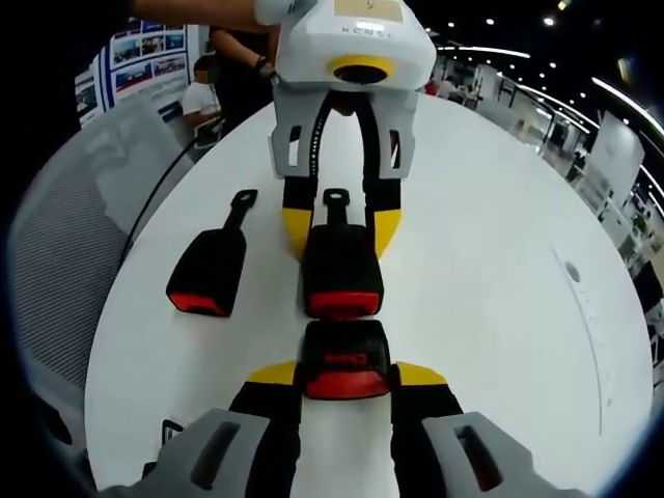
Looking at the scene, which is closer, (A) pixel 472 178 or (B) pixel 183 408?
(B) pixel 183 408

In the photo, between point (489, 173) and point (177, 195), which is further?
point (489, 173)

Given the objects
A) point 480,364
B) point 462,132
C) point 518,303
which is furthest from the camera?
point 462,132

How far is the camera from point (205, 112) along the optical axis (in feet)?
3.806

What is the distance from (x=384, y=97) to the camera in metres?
0.117

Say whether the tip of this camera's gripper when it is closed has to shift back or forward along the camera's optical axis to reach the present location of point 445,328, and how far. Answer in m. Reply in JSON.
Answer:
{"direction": "forward", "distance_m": 0.026}

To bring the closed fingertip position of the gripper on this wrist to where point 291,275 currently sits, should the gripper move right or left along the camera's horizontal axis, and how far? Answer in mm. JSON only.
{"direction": "left", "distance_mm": 43}

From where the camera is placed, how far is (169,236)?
199 mm

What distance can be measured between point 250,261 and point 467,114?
1195 millimetres

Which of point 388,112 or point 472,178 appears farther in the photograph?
point 472,178

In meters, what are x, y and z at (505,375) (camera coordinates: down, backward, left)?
(0.096, -0.123, -0.136)

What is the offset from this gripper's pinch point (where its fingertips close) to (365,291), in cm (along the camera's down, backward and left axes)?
(-4.1, -1.1, -1.3)

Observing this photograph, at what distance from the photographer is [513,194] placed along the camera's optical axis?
300 mm

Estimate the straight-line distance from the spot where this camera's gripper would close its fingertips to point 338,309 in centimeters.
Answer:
3.3

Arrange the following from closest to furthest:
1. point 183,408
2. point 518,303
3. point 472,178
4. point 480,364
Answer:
point 183,408 → point 480,364 → point 518,303 → point 472,178

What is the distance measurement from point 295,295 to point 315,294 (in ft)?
0.118

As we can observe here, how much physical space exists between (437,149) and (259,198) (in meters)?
0.350

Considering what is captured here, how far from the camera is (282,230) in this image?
208 mm

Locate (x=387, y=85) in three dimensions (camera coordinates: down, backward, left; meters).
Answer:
(-0.103, -0.100, -0.029)

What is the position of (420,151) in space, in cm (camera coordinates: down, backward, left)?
(-19.4, -35.2, -14.9)

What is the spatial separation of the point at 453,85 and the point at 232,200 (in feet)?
20.018

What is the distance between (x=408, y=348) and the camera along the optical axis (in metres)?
0.142

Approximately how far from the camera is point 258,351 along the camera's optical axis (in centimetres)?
13.6

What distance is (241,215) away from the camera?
8.25 inches

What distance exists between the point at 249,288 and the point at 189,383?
9.2 centimetres

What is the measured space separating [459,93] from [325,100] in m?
6.076

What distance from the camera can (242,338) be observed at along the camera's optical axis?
140 mm
